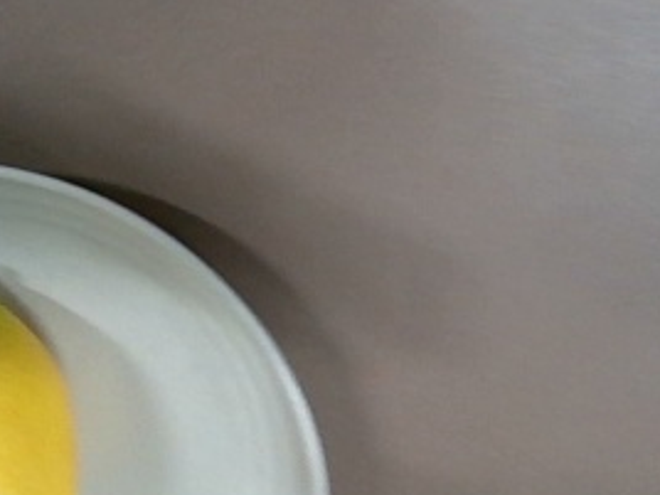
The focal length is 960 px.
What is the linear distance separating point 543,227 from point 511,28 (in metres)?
0.05

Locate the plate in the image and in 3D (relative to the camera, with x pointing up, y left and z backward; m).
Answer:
(208, 476), at (-0.065, 0.035, -0.267)

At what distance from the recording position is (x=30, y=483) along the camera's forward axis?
9.17 inches

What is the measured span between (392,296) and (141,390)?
74 millimetres

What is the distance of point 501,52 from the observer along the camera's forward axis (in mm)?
240

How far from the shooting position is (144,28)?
0.792 feet

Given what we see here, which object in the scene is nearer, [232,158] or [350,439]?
[232,158]

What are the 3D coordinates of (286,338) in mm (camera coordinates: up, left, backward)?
(-25, 12, -266)

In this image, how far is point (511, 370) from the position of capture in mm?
266

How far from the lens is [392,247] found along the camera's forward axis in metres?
0.26

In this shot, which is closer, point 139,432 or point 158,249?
point 158,249

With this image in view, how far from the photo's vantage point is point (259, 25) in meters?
0.24

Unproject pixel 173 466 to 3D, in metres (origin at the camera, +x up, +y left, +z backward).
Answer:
(-0.062, 0.045, -0.268)

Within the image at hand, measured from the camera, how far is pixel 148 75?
24.5 centimetres

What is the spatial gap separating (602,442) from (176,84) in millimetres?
153

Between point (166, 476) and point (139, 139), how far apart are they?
9.6 centimetres

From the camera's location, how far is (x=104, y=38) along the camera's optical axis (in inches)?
9.55
